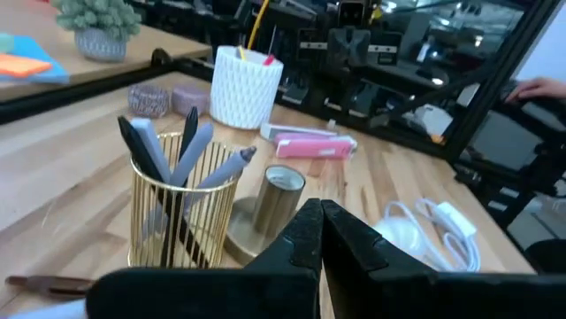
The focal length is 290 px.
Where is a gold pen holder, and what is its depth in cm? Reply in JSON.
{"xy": [178, 244], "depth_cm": 20.0}
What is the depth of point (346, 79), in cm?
68.0
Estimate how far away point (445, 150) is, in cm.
71.5
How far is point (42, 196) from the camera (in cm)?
26.7
